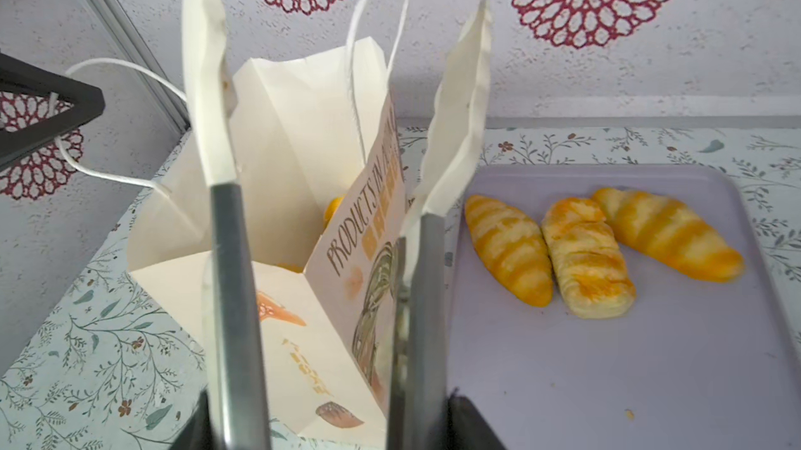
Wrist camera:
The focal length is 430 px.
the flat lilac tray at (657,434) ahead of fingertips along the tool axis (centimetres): 15
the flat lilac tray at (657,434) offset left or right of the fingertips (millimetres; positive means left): -250
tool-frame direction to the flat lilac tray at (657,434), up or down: down
